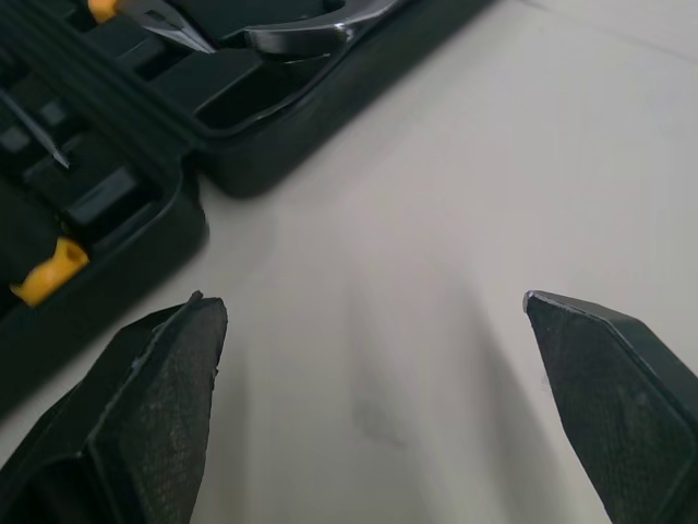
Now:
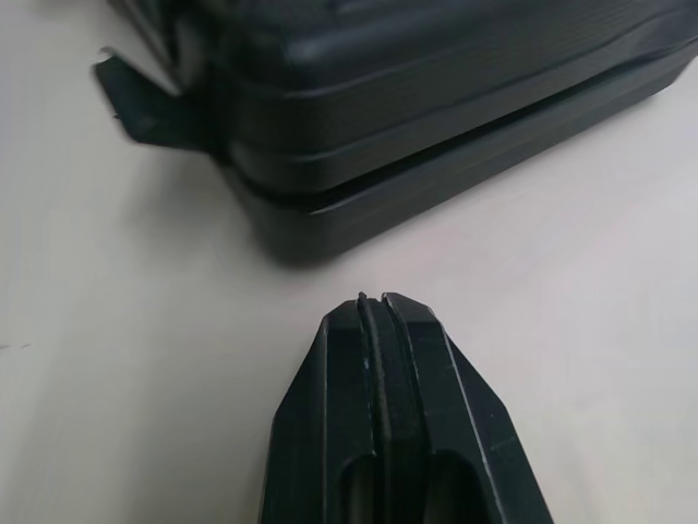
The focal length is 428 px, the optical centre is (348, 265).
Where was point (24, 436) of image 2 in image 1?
out of view
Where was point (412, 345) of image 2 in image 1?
on the gripper
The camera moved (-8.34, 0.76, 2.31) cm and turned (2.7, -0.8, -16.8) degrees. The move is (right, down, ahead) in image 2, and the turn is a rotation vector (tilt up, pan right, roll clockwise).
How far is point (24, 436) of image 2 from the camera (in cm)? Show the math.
Same point in image 1: out of view, so can't triangulate
Estimated depth: about 9.3 cm
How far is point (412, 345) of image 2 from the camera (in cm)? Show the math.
Same point in image 1: it moves with the camera, so can't triangulate
Estimated depth: about 6.7 cm
